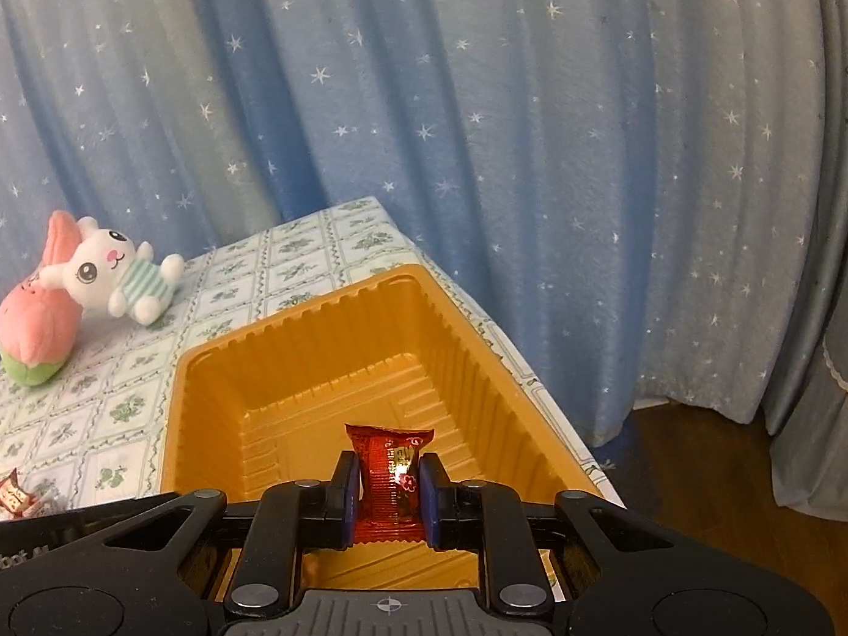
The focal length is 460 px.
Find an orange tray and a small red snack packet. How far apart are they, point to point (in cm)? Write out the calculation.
Orange tray: at (265, 399), depth ≈ 36.8 cm
Small red snack packet: at (387, 454), depth ≈ 13.1 cm
Difference across the image ≈ 10.0 cm
Depth difference = 36.8 - 13.1 = 23.7 cm
Distance = sqrt(difference across the image^2 + depth difference^2) = sqrt(10.0^2 + 23.7^2) = 25.7 cm
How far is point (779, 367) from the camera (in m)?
0.833
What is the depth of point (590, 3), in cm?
46.7
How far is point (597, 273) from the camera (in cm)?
76.2
